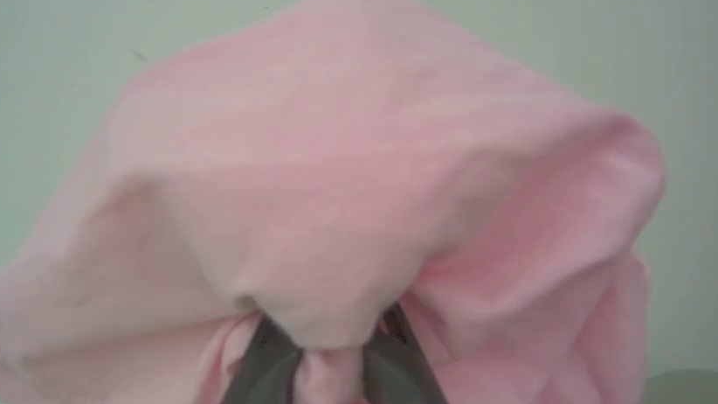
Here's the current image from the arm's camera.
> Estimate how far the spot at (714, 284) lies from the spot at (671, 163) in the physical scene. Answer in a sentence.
The vector from the spot at (671, 163) to the spot at (714, 284) has a length of 25.6 centimeters.
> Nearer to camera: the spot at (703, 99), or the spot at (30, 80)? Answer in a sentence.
When the spot at (703, 99) and the spot at (30, 80) are compared by distance to the camera, the closer is the spot at (30, 80).
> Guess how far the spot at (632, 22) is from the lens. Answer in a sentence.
The distance from the camera to the spot at (632, 22) comes out to 51.7 centimeters.
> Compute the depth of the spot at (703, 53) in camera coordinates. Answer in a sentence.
The depth of the spot at (703, 53) is 55.8 centimeters.
